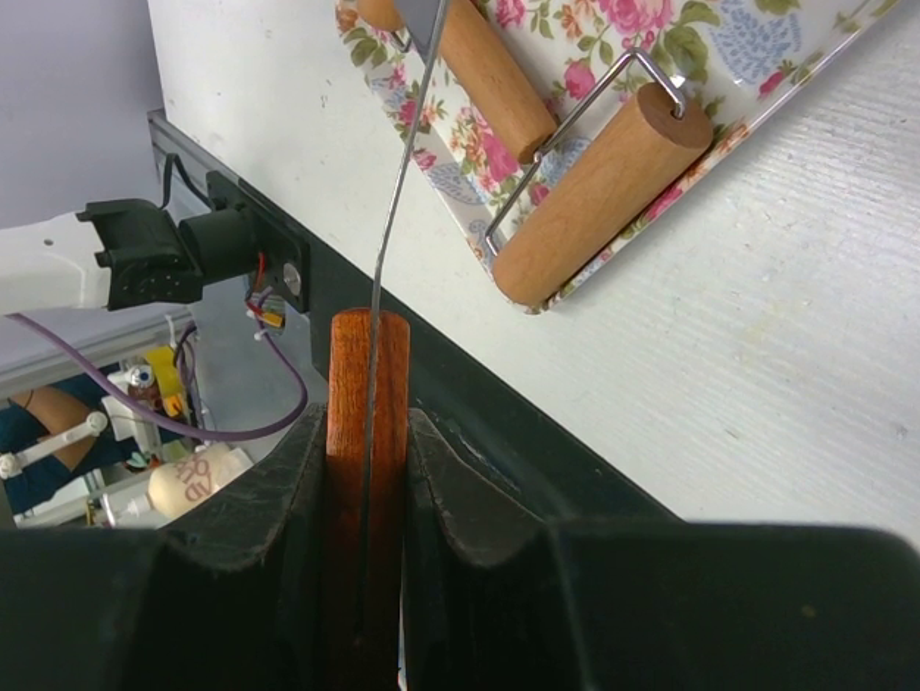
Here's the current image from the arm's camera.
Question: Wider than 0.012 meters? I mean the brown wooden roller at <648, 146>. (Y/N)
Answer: Y.

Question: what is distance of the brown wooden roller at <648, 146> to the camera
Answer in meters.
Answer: 0.208 meters.

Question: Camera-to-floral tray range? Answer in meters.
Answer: 0.201 meters.

